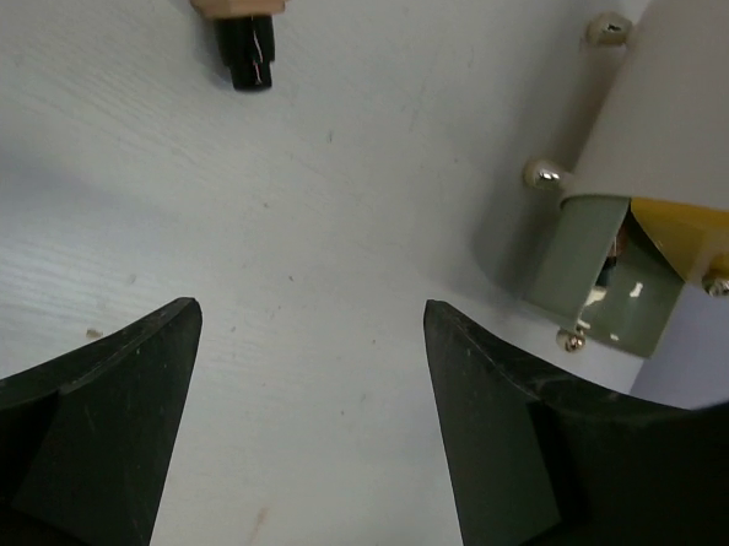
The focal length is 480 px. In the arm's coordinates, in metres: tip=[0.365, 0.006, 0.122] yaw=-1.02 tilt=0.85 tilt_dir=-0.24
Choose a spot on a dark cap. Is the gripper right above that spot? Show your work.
Dark cap: at (247, 46)
Where the gripper would land: (177, 236)
Offset right in the picture: about 0.027 m
Offset up in the picture: about 0.082 m
Picture right, in the arm's axes = (cos(yaw), sin(yaw)) = (cos(-1.02), sin(-1.02)) = (0.523, -0.852)
Picture up, in the arm's axes = (-sin(yaw), cos(yaw)) = (0.852, 0.523)
Move = offset right * picture right + offset up * picture up = 0.027 * (0.523, -0.852) + 0.082 * (0.852, 0.523) = (0.084, 0.020) m
New position = tip + move = (0.365, 0.006) + (0.084, 0.020) = (0.449, 0.026) m
Length of the move = sqrt(0.084^2 + 0.020^2) = 0.086 m
Lined up (within 0.02 m)? 0.086 >= 0.02, so no
